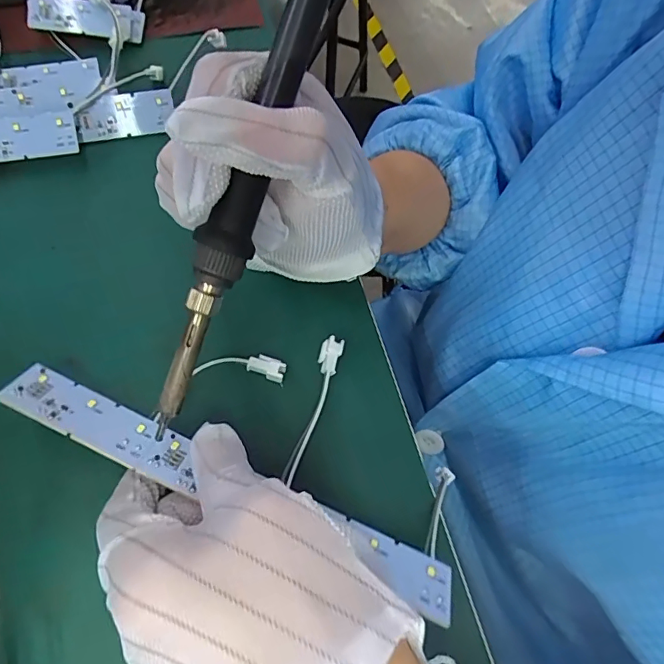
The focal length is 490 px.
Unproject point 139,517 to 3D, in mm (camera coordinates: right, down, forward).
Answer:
(-67, 64, 163)

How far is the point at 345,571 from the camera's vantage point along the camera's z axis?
0.140 m

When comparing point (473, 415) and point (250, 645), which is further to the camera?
point (473, 415)

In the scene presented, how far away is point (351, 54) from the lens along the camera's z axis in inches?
50.98

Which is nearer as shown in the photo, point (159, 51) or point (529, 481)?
point (529, 481)

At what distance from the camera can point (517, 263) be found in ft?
0.811

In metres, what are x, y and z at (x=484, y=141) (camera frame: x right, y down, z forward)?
(0.083, -0.107, 0.280)

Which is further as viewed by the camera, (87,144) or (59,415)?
(87,144)

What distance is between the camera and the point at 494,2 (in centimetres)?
164.6

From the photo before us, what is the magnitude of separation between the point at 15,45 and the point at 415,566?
15.23 inches

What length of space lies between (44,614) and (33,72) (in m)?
0.307

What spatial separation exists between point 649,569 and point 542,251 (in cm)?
13.3

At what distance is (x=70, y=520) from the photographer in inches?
8.30

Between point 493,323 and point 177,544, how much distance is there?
18.5 centimetres

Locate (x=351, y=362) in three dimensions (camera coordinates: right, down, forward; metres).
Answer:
(0.009, 0.015, 0.254)

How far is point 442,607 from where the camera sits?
7.62 inches

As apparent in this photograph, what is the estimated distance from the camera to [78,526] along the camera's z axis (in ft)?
0.689

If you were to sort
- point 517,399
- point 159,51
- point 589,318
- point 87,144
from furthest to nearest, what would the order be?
point 159,51 → point 87,144 → point 517,399 → point 589,318

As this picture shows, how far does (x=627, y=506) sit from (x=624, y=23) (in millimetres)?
205

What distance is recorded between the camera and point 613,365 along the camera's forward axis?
0.645 feet

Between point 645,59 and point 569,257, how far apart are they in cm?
7.8

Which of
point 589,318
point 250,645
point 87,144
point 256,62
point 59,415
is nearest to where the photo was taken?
point 250,645

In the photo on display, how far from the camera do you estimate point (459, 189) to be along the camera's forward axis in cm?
29.8
